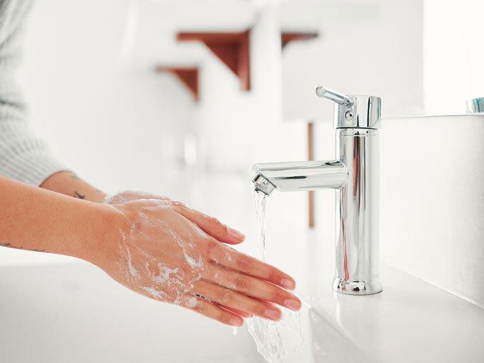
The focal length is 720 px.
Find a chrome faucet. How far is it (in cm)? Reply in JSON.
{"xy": [346, 186], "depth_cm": 60.8}
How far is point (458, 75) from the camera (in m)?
0.604
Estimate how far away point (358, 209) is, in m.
0.607
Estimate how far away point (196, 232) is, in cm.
56.3
